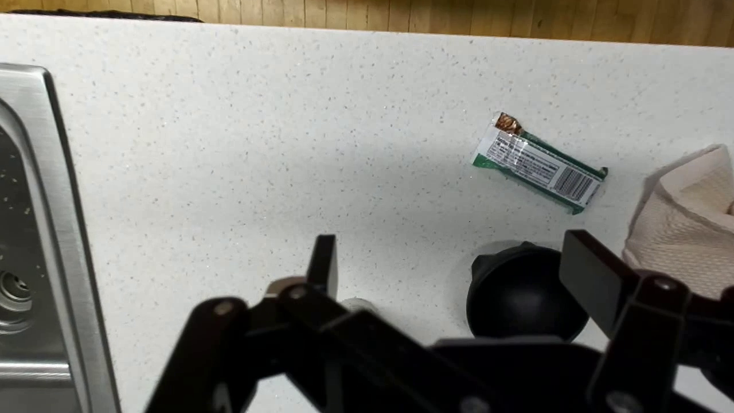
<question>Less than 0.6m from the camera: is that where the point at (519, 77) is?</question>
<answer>Yes</answer>
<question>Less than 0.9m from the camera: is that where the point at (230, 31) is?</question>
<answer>Yes</answer>
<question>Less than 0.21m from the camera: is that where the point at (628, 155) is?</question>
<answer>No</answer>
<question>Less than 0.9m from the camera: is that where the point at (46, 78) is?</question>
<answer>Yes</answer>
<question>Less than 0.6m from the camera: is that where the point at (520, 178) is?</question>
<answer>Yes</answer>
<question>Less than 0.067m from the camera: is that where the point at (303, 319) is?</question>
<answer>No</answer>
